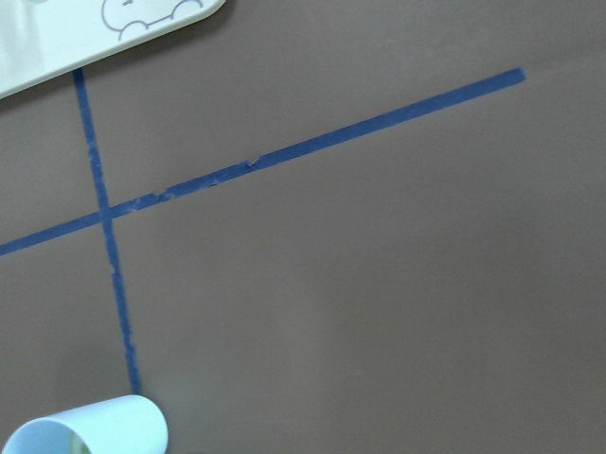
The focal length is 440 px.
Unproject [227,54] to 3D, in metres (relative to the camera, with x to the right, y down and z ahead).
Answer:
(-0.059, -0.133, 0.339)

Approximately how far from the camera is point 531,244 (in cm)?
27.4

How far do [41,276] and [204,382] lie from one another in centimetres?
17.2

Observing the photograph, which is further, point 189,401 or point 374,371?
point 189,401

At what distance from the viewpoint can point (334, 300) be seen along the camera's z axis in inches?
11.97

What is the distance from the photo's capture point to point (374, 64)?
0.308 metres

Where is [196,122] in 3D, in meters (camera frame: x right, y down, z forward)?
(-0.084, -0.081, 0.341)

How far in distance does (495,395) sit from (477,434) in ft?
0.089

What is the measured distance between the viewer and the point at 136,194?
0.351 metres

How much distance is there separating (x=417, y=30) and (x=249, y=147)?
0.143m

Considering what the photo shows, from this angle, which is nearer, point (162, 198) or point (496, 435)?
point (496, 435)

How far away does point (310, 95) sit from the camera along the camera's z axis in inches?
12.55

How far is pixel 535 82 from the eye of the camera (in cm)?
27.9

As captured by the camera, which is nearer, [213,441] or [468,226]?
[468,226]

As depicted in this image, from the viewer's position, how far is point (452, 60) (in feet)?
0.964

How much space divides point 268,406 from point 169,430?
82 mm

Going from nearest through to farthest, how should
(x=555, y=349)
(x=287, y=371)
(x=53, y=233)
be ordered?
(x=555, y=349) → (x=287, y=371) → (x=53, y=233)

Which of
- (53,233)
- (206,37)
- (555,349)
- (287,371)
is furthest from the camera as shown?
(53,233)

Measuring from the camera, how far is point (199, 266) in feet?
1.092

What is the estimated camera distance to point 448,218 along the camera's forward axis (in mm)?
288

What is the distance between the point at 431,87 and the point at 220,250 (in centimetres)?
19.0

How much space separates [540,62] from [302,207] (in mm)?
181

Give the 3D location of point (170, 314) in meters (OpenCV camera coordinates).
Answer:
(-0.102, 0.068, 0.336)
